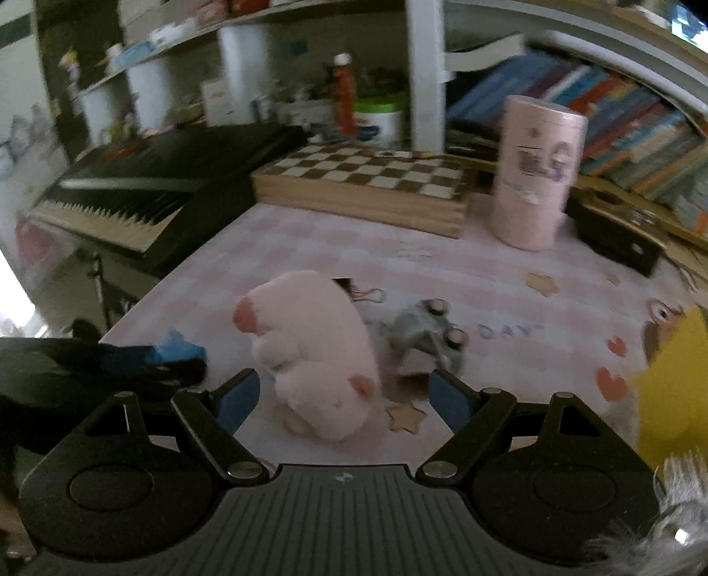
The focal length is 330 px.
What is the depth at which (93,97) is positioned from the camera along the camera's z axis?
0.78 metres

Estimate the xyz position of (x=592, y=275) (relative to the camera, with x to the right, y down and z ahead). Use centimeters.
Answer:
(27.2, -1.6, 30.6)

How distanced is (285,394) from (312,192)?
292mm

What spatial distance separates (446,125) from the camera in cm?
46.2

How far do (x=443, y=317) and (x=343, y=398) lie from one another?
0.09m

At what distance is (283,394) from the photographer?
7.03 inches

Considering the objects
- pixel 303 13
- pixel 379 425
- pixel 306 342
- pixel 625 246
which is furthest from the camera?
pixel 303 13

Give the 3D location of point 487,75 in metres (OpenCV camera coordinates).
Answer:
(0.212, -0.334, 0.415)

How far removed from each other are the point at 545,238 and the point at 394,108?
347mm

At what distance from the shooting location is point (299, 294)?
19.3cm

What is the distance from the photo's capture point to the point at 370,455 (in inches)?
7.48

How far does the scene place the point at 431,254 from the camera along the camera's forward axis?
0.34 m

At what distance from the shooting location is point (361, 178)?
15.26 inches

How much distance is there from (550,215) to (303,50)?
0.71 metres

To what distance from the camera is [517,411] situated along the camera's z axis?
0.08 metres

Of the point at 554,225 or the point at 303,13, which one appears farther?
the point at 303,13

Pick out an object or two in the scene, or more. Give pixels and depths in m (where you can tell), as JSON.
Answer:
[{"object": "wooden chessboard box", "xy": [362, 183], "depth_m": 0.377}, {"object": "yellow box", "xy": [673, 382]}, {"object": "pink cylinder tin", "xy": [538, 173], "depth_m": 0.284}, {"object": "small grey toy car", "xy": [427, 339], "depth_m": 0.211}, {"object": "pig", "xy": [316, 354], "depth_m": 0.179}]

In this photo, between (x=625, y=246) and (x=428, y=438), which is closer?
(x=428, y=438)
